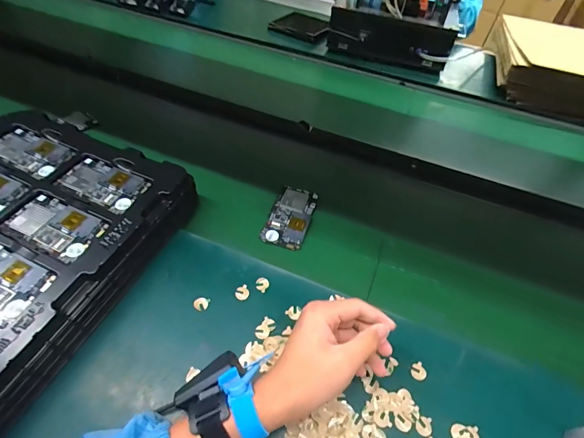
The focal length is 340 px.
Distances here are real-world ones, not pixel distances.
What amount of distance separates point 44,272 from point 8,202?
0.105 m

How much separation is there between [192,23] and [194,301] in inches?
32.76

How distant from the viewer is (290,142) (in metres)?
1.089

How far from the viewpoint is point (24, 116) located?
1.438 ft

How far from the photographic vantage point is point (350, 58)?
88.7cm

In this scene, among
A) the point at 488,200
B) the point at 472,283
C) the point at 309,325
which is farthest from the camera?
the point at 488,200

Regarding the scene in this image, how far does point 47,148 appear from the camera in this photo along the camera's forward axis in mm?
444

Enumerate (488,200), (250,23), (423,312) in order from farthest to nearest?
1. (250,23)
2. (488,200)
3. (423,312)

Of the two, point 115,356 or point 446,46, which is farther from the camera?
point 446,46

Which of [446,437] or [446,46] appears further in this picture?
[446,46]

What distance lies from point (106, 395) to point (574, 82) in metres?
0.977

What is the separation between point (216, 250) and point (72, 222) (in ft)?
0.560

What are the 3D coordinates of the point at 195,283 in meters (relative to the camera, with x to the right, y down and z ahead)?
(-0.125, 0.083, 0.444)

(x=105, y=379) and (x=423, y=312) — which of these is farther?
(x=423, y=312)

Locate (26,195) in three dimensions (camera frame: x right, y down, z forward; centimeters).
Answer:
(-31.1, -2.8, 40.5)

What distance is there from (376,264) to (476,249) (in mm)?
388

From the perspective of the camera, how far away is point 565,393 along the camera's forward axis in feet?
1.295

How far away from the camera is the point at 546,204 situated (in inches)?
26.77

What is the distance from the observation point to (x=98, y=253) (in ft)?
1.268

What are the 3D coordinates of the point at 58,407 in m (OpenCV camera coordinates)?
(-0.229, 0.186, 0.339)

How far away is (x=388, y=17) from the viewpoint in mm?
810

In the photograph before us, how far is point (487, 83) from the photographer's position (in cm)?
85.9

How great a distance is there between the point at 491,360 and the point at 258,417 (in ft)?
0.992
